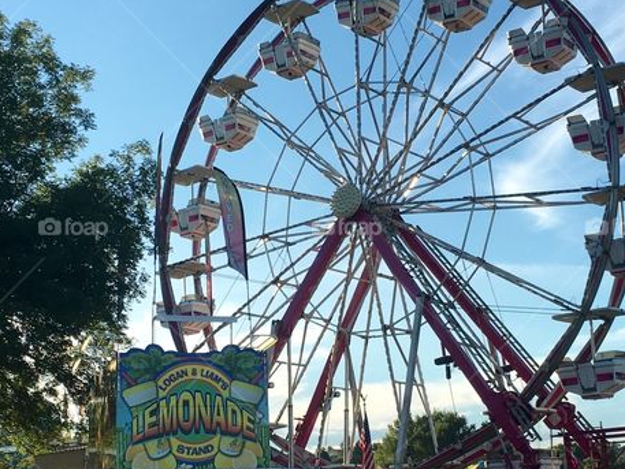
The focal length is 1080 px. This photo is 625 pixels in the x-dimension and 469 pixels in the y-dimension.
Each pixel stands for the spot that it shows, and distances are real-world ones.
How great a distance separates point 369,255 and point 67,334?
10493 mm

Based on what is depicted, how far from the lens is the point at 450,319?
82.5 ft

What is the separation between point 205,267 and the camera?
28.0m

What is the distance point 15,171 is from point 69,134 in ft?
5.15

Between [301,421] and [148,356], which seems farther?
[301,421]

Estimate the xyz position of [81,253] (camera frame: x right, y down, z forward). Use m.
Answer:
(-3.79, 0.32, 17.77)

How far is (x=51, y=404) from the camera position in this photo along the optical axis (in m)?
19.0

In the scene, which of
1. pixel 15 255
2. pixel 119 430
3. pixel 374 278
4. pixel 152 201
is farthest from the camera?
pixel 374 278

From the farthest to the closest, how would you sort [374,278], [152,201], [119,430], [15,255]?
[374,278] > [152,201] > [15,255] > [119,430]

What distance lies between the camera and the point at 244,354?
15.4 metres

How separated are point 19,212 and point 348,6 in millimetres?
12201

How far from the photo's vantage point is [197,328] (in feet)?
90.6

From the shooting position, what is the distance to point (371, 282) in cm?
2693

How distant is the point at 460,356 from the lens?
2450cm

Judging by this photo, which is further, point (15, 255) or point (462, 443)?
point (462, 443)

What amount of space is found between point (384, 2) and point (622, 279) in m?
8.74

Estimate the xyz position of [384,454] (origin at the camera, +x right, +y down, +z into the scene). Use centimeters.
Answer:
(530, 1609, 7808)

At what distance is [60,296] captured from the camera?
56.6 feet

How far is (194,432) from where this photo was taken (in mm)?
14583

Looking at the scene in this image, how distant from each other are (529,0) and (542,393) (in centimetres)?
920

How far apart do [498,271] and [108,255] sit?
10.6 metres

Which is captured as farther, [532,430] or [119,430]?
[532,430]

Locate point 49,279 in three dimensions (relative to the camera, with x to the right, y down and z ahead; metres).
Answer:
(-4.19, 0.72, 17.26)
